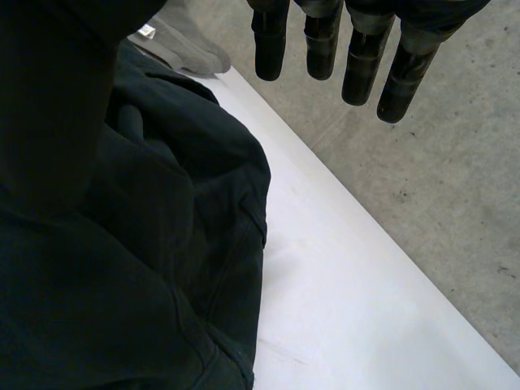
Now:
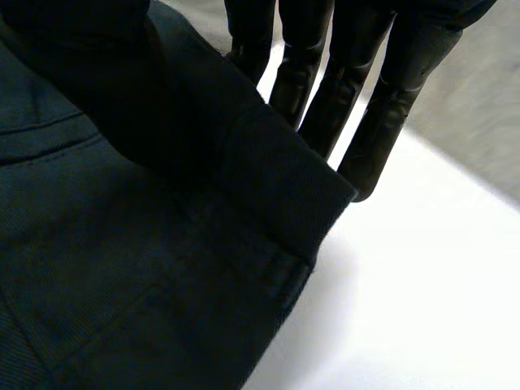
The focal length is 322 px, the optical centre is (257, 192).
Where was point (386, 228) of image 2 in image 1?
[297, 225]
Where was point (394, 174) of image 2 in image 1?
[305, 190]
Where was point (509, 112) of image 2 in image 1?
[382, 158]
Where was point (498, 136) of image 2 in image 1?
[374, 173]
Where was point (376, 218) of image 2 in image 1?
[292, 218]
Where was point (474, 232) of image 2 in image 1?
[348, 235]
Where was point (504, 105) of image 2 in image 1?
[380, 152]
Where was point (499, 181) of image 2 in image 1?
[370, 204]
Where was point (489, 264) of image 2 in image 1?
[353, 255]
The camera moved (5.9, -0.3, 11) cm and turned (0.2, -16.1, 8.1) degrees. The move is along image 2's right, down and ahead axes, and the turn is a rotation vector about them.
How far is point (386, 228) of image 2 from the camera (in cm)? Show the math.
In image 1: (297, 225)
Lens distortion: small
Without the rotation = (297, 225) rotated by (-0.2, 16.1, -8.1) degrees = (399, 216)
Disparity in x = 399 - 386 = 13 px
Pixels from centre = 399 - 257 = 142 px
Depth = (focal length * move right - pixels from centre * move ahead) / disparity = (322 * 5.9 - 142 * 11) / 13 = (1899.8 - 1562) / 13 = 337.8 / 13 = 26.0 cm
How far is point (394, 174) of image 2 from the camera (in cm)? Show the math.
In image 1: (305, 190)
Lens distortion: small
Without the rotation = (305, 190) rotated by (-0.2, 16.1, -8.1) degrees = (403, 177)
Disparity in x = 403 - 394 = 9 px, too small to triangulate
Depth by eye: about 34.9 cm
